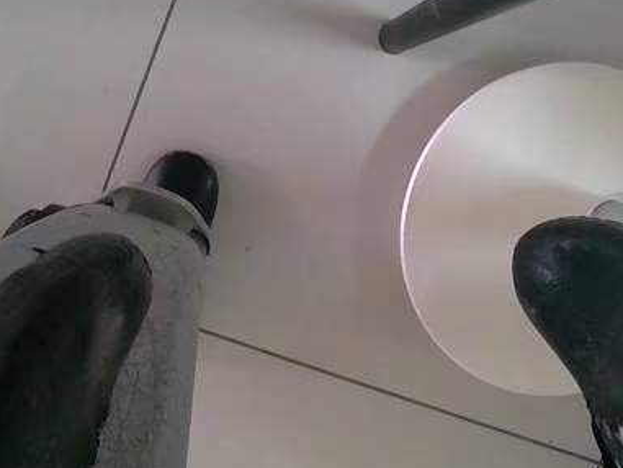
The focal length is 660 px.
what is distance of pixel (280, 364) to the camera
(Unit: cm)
In this image, the depth of pixel (280, 364) is roughly 63.7 cm.
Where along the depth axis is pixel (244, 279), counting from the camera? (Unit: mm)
Looking through the camera, pixel (244, 279) is about 618 mm away.
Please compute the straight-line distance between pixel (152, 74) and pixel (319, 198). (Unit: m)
As the crow flies, pixel (152, 74) to pixel (319, 198) is 0.188 m.
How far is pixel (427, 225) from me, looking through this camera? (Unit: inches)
Measured from the camera, pixel (427, 225) is 23.9 in away.
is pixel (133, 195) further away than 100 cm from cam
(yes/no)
no
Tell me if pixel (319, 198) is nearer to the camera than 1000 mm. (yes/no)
yes
